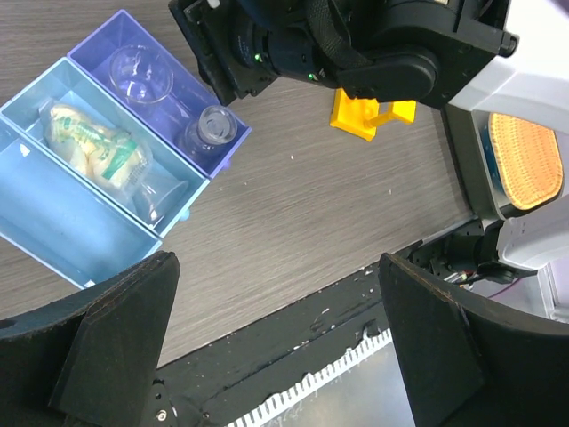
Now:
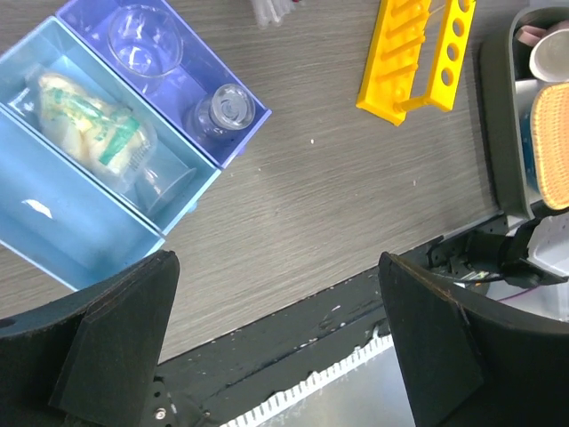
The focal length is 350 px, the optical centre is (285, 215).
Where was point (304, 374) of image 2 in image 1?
[299, 375]
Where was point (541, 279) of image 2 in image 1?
[514, 274]
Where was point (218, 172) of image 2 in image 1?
[207, 181]
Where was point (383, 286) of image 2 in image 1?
on the gripper
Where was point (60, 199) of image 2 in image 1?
[66, 214]
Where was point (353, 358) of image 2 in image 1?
[345, 360]
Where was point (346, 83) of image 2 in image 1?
[319, 105]
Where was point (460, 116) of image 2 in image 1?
[427, 131]
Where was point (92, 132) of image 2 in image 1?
[95, 153]
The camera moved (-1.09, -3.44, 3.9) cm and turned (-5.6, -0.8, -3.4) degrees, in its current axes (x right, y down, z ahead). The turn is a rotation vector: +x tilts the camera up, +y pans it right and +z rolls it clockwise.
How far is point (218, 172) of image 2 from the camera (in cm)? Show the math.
In image 1: (207, 181)
Lens distortion: small
Corrected for the turn = (207, 181) rotated by (5.6, 0.8, 3.4) degrees = (214, 142)
Shift in y = 142 − 172 = -30 px
Pixels from centre = 142 − 215 = -73 px
Depth = (focal length × move down − pixels from centre × move ahead) / shift = (350 × (-3.44) − (-73) × 3.9) / (-30) = (-1204 − (-284.7)) / (-30) = -919.3 / (-30) = 30.6 cm
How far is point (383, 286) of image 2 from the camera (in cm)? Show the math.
In image 1: it moves with the camera, so can't triangulate
Estimated depth ≈ 14.3 cm
